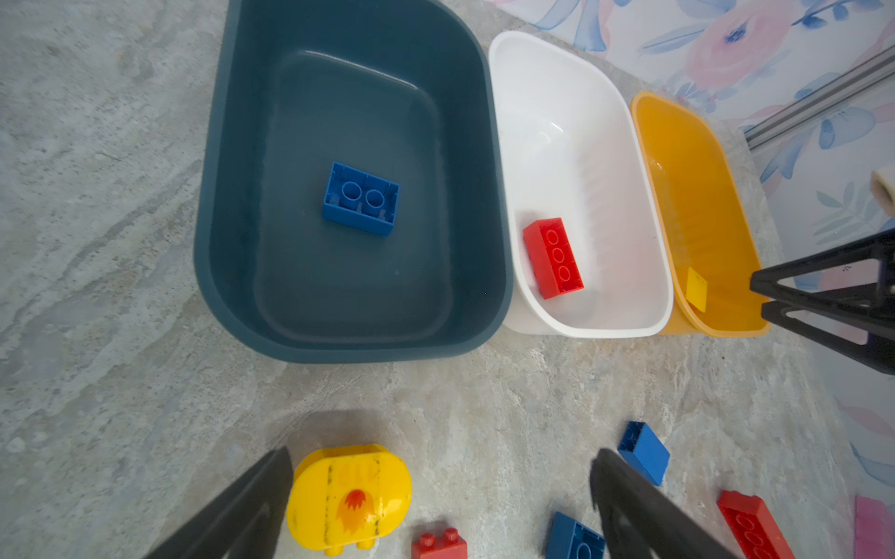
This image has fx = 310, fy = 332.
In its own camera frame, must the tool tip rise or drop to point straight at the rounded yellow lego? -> down
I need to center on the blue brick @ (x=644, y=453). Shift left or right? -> right
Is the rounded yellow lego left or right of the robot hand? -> left
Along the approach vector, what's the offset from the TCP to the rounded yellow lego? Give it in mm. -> 42
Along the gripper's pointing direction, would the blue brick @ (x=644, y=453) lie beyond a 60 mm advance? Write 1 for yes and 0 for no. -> 1
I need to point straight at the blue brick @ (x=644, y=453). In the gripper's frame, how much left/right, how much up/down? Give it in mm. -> 180 to the right, 156 down
